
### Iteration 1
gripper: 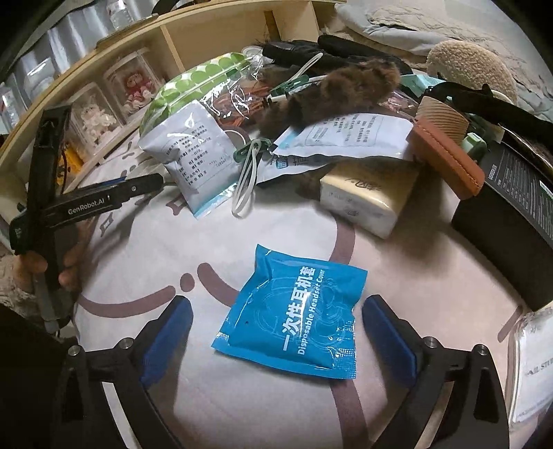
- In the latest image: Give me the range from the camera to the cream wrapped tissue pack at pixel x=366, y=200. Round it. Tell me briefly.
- 4 inches or so.

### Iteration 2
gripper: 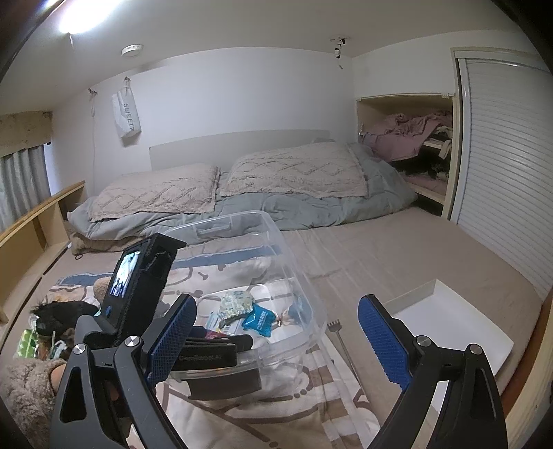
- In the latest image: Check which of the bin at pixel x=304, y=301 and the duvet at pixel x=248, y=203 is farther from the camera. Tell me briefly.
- It would be the duvet.
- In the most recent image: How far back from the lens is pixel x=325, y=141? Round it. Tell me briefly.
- Looks like 49 inches.

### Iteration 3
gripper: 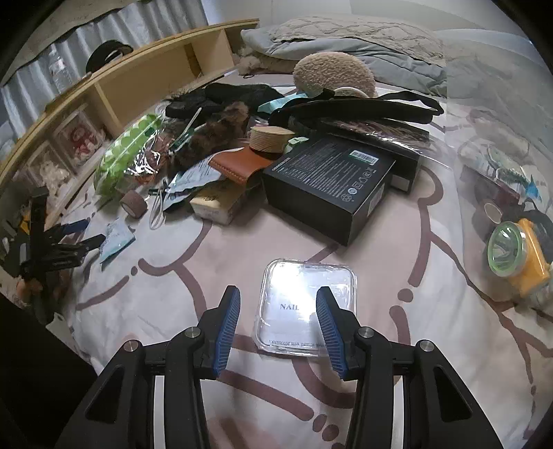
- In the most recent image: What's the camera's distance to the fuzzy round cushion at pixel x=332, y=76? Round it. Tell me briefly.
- 10 inches, roughly.

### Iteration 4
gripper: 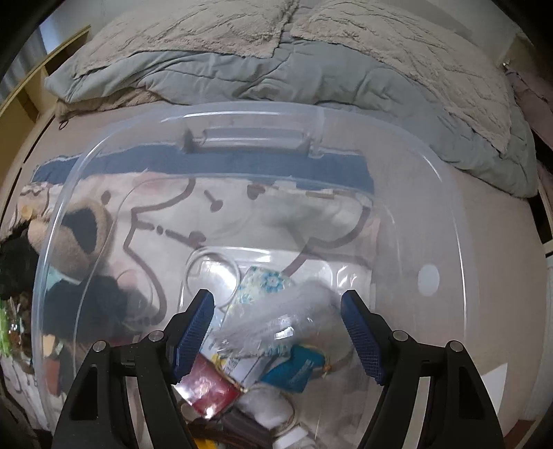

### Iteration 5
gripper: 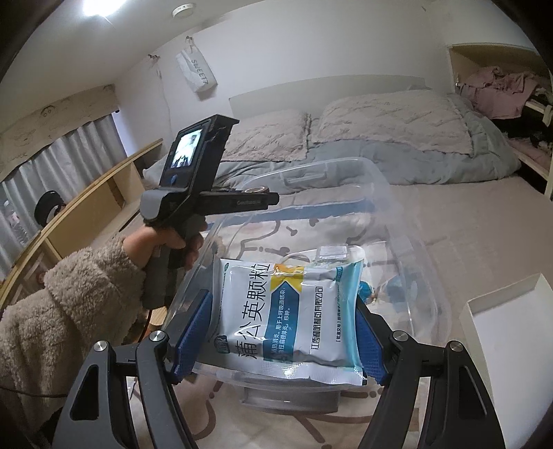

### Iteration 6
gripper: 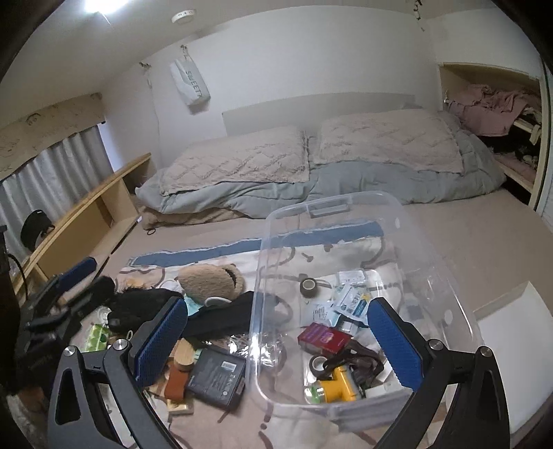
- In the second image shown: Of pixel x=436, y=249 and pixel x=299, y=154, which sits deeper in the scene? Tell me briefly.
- The farther one is pixel x=299, y=154.
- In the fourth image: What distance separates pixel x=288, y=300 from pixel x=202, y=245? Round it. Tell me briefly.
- Approximately 6 inches.
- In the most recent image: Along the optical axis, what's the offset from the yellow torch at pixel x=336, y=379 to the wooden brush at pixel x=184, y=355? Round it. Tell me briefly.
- About 3 inches further away.
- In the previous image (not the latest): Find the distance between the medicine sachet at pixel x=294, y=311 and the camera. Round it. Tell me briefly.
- 4 inches.
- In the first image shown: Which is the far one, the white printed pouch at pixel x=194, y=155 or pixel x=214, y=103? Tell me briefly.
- Pixel x=214, y=103 is further.
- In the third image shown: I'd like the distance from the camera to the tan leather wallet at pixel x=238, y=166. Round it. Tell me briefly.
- It's about 7 inches away.
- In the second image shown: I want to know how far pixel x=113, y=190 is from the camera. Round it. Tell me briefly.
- The camera is 32 inches from pixel x=113, y=190.
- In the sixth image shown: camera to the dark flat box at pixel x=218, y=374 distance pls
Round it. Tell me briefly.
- Around 13 inches.
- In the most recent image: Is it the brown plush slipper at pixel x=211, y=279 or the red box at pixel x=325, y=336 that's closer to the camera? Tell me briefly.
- The red box is closer.
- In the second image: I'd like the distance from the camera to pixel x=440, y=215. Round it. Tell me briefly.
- The depth is 32 inches.
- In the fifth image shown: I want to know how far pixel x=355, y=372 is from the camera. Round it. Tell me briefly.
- It's roughly 3 inches from the lens.
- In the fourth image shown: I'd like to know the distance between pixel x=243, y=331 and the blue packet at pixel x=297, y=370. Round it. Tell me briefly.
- Somewhere around 3 inches.
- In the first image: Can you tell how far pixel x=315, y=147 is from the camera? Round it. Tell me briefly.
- Approximately 5 inches.
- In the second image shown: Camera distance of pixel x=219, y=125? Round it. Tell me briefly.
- 43 inches, roughly.
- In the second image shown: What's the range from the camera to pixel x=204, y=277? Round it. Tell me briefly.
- It's 23 inches away.
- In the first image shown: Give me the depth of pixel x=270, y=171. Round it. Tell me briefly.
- 6 inches, roughly.
